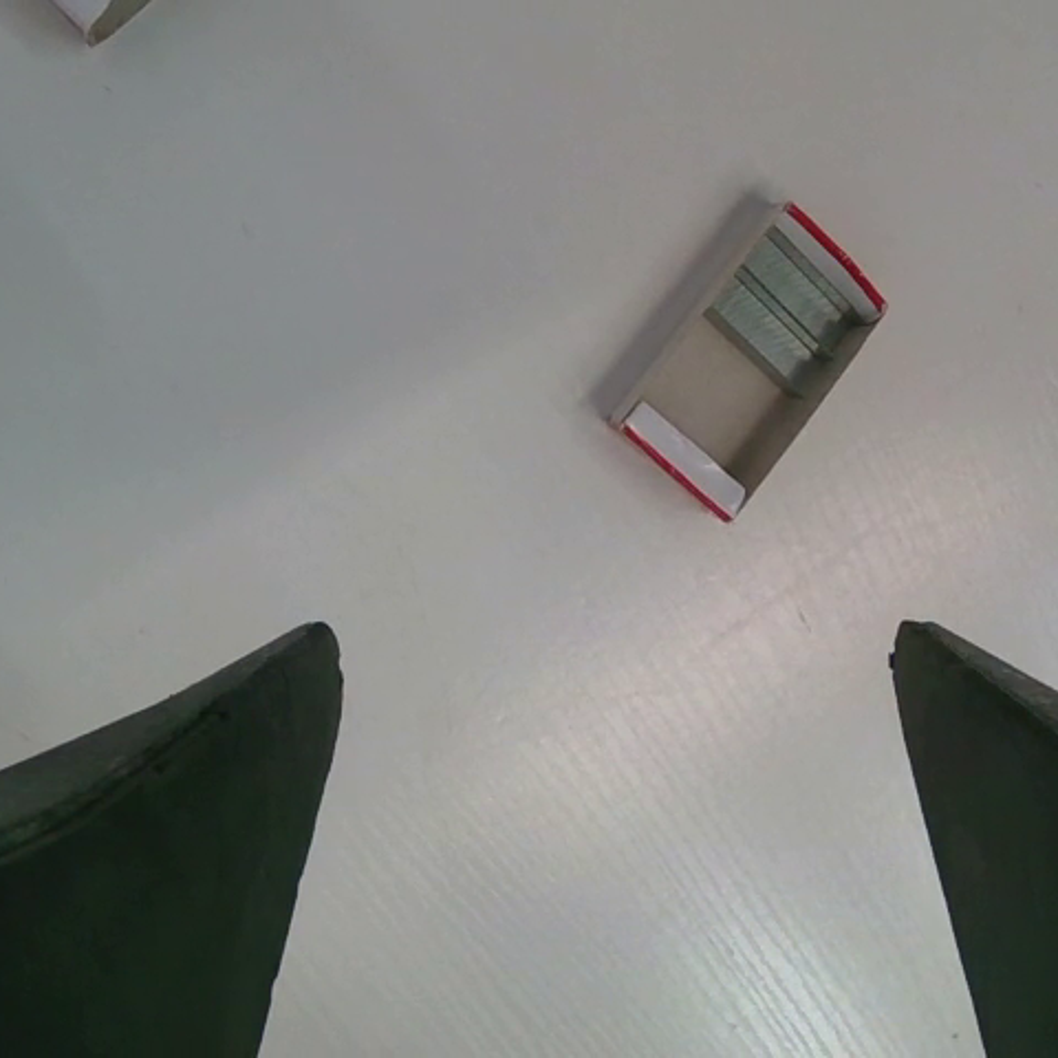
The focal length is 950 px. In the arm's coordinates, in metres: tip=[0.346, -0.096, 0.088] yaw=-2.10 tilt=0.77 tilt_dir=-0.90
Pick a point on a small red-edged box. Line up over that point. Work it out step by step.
Small red-edged box: pixel (715, 408)
Spot straight below the gripper: (507, 555)
Offset right in the image ≈ 0.053 m
Offset up in the image ≈ 0.033 m
Image right, in the arm's axes = (cos(yaw), sin(yaw)) = (cos(-2.10), sin(-2.10)) = (-0.505, -0.863)
Image up, in the arm's axes = (-sin(yaw), cos(yaw)) = (0.863, -0.505)
Move = offset right * image right + offset up * image up = 0.053 * (-0.505, -0.863) + 0.033 * (0.863, -0.505) = (0.002, -0.062) m
New position = tip + move = (0.346, -0.096) + (0.002, -0.062) = (0.348, -0.158) m
Length of the move = sqrt(0.002^2 + (-0.062)^2) = 0.062 m
Lined up already (within 0.02 m)? 0.062 >= 0.02, so no
